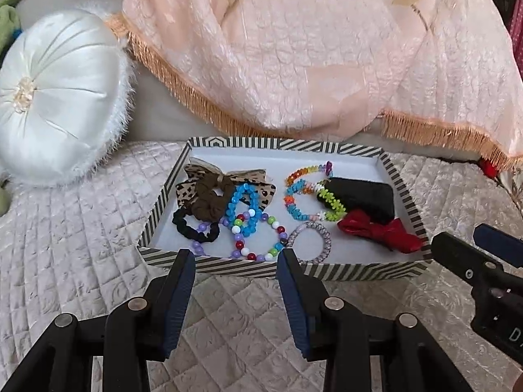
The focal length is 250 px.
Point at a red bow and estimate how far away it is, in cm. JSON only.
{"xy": [392, 234], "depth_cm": 25.6}
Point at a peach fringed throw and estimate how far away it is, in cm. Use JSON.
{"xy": [272, 33], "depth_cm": 37.8}
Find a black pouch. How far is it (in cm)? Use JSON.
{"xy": [373, 197], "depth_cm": 29.3}
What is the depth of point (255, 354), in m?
0.20
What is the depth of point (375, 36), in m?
0.33
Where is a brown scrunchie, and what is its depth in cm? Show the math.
Position in the image: (210, 206)
Endpoints: (196, 194), (229, 201)
Apparent size = sqrt((229 - 196)**2 + (201 - 194)**2) = 34 px
Physical size ~ 4.3 cm
Distance from the camera = focal length * physical size / apparent size = 250 * 4.3 / 34 = 31.6 cm
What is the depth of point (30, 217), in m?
0.34
